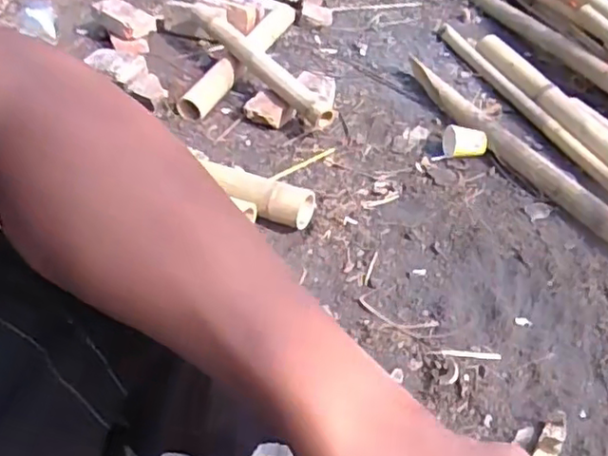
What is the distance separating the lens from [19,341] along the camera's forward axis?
31.3 cm

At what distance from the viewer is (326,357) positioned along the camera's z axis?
0.789 feet

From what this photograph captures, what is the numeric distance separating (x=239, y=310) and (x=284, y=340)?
21 mm

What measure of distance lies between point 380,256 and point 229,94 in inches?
21.93

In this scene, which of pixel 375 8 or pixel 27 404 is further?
pixel 375 8

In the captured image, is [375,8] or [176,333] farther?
[375,8]

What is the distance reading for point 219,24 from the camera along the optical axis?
1.468 metres

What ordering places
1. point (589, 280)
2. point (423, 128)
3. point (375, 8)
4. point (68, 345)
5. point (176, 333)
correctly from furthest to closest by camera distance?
point (375, 8), point (423, 128), point (589, 280), point (68, 345), point (176, 333)

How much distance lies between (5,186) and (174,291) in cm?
8.5

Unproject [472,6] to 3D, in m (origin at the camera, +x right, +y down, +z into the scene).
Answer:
(0.485, -0.639, 1.746)

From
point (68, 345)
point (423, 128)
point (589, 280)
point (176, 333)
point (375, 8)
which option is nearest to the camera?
point (176, 333)

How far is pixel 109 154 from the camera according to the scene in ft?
0.883

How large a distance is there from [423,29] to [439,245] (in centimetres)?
81.7

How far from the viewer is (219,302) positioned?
245mm

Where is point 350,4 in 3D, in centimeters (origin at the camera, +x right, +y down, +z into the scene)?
(13.2, -62.6, 174.2)

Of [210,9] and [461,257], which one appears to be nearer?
[461,257]

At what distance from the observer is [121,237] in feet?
0.831

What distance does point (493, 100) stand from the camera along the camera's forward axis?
1.473 meters

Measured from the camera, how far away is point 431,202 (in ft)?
3.890

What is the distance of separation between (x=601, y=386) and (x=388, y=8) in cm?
124.3

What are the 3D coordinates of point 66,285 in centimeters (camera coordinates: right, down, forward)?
(-9.6, 2.3, 27.7)

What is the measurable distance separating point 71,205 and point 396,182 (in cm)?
98.9

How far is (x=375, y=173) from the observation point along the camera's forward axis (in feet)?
4.075
